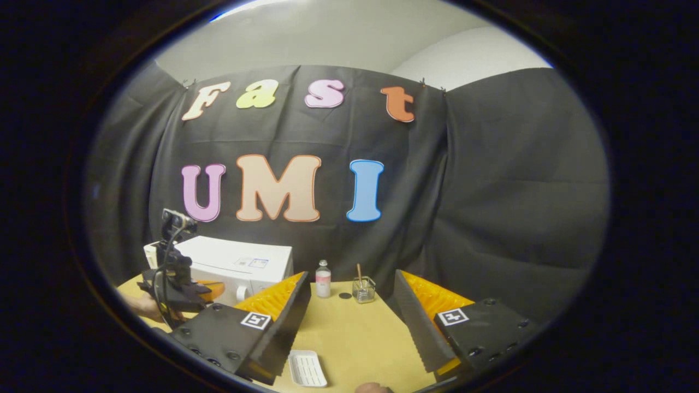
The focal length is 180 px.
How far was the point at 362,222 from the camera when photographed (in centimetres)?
78.7

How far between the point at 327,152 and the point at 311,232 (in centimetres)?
39.7

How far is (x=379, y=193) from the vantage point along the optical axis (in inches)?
31.33

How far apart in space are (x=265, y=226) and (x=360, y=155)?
0.547m

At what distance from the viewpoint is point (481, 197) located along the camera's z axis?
24.65 inches

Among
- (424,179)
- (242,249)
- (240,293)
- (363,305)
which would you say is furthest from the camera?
(424,179)

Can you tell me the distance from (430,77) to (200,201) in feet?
5.737

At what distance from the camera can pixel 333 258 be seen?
29.92 inches

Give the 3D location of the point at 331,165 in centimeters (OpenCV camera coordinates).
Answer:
(-8.2, -17.2, 73.2)

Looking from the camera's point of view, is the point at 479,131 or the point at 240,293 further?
the point at 479,131

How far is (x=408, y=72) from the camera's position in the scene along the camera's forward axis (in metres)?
1.176

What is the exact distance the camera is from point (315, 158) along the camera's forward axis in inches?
27.99

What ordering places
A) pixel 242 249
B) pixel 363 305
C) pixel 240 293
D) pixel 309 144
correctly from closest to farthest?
1. pixel 240 293
2. pixel 242 249
3. pixel 363 305
4. pixel 309 144

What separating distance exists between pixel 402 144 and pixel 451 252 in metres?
0.666

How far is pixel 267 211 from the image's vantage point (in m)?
0.667

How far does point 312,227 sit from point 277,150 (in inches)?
15.93

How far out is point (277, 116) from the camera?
0.661 m

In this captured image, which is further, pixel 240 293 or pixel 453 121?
pixel 453 121

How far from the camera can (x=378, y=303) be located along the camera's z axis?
597mm

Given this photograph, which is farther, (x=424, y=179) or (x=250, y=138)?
(x=424, y=179)

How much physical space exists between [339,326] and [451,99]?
55.33 inches

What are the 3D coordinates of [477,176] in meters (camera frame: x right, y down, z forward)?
(0.590, -0.130, 0.658)

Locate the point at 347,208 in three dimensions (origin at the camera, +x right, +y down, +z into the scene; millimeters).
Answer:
(-14, 36, 759)
